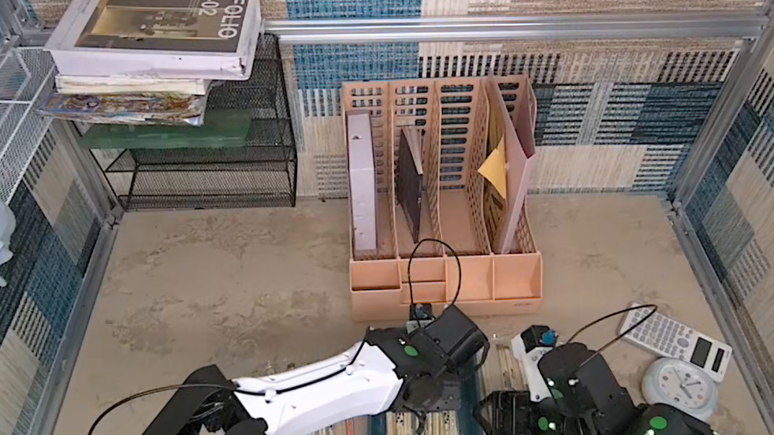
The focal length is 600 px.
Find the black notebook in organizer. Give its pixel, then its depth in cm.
(411, 193), 108.5 cm
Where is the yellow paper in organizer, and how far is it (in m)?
(493, 169), 0.913 m
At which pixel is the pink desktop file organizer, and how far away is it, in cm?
(437, 214), 119.1 cm
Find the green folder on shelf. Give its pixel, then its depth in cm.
(212, 134), 96.4 cm
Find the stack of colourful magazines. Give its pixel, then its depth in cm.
(124, 100), 83.9 cm
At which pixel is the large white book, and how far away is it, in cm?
(169, 34), 85.0 cm
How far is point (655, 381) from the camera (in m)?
0.943
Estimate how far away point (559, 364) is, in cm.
63.6
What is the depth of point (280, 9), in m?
0.952
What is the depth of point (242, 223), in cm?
121.6
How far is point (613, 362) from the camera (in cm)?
100.2
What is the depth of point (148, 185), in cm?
122.2
